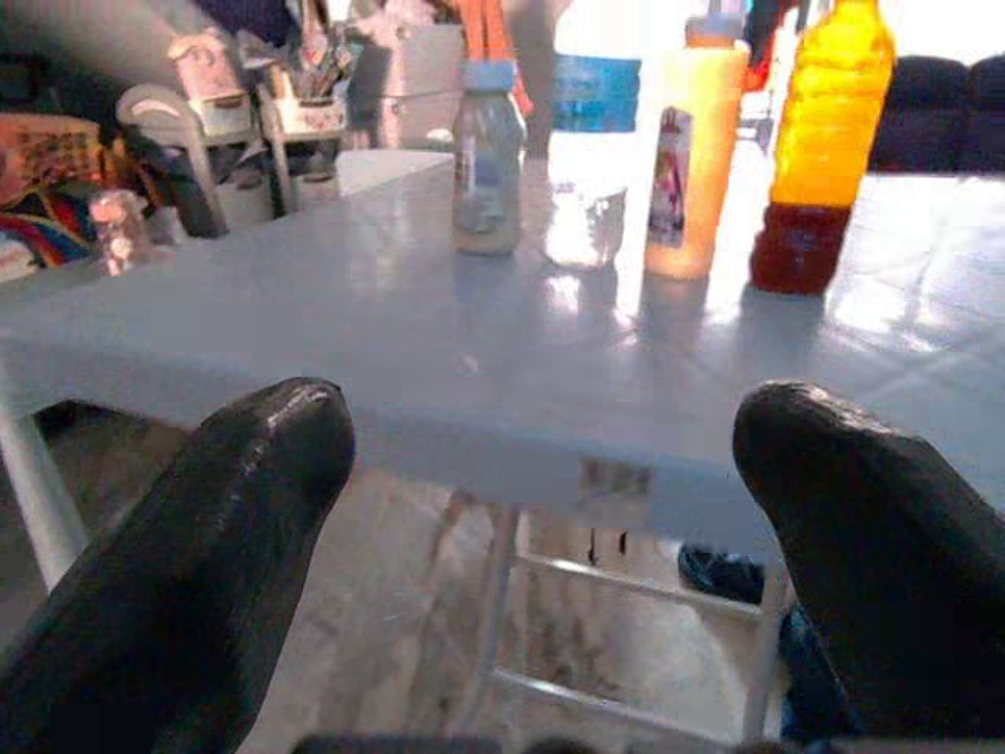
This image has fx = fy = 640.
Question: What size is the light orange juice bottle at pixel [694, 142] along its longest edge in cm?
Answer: 14.9

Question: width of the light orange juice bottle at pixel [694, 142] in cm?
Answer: 4.8

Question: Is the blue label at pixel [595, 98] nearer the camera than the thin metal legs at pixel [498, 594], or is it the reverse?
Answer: blue label

